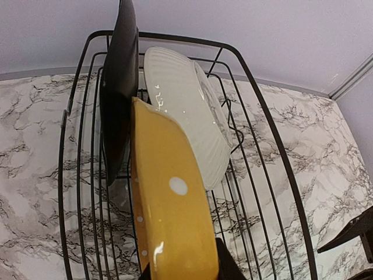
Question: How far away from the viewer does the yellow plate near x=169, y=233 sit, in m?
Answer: approx. 0.059 m

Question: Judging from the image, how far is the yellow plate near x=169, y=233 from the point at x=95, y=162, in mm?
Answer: approx. 252 mm

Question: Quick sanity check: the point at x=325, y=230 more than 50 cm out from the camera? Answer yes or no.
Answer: no

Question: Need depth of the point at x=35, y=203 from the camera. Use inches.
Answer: approx. 8.4 in

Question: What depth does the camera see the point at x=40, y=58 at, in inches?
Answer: approx. 12.0 in

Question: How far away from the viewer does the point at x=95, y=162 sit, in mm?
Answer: approx. 272 mm

